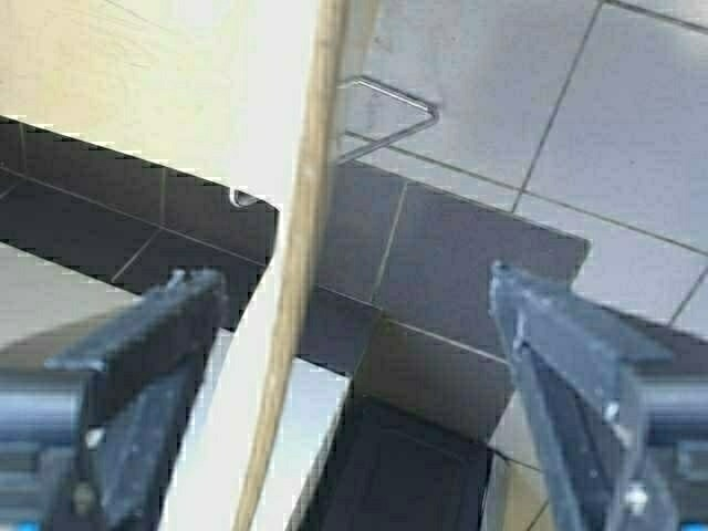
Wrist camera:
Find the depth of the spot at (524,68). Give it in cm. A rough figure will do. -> 93 cm
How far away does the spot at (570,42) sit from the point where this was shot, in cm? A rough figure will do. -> 90 cm
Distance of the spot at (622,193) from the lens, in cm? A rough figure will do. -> 99 cm
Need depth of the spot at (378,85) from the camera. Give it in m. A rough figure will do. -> 0.99 m
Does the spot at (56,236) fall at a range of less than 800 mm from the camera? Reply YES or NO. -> NO
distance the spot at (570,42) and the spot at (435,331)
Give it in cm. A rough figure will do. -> 52 cm
